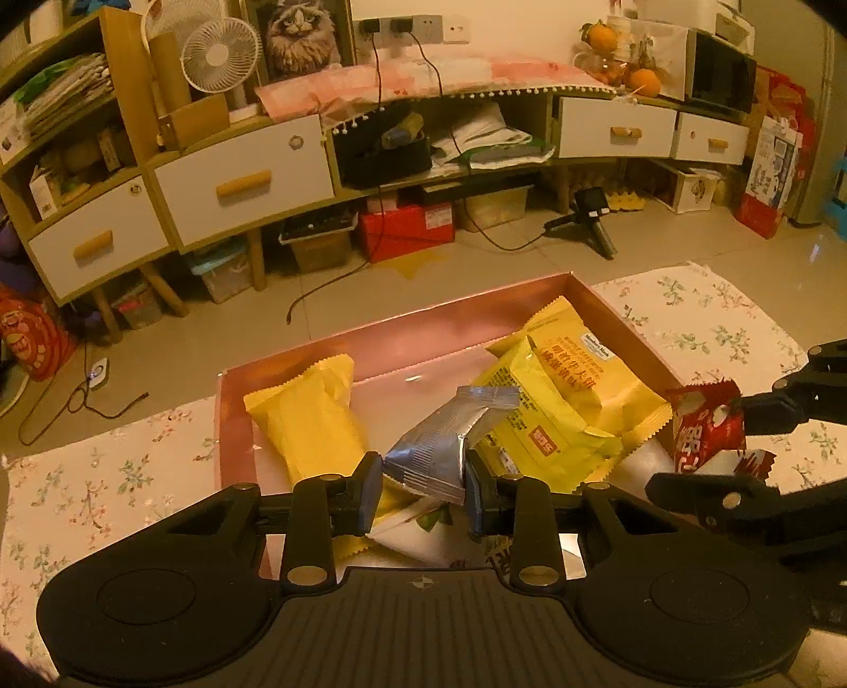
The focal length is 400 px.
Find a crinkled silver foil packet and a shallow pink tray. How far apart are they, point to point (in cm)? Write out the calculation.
Crinkled silver foil packet: pixel (450, 440), depth ≈ 14.2 cm
Shallow pink tray: pixel (233, 424), depth ≈ 21.2 cm
Offset in the image plane ≈ 12.2 cm
Depth offset = 21.2 − 14.2 = 7.0 cm
Distance = √(offset in the image plane² + depth offset²) = √(12.2² + 7.0²) = 14.1 cm
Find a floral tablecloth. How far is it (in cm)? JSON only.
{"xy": [106, 477], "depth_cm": 22.2}
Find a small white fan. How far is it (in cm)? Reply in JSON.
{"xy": [220, 56], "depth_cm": 56.1}
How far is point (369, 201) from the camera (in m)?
0.860
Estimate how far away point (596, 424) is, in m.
0.190
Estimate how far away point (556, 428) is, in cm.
18.1
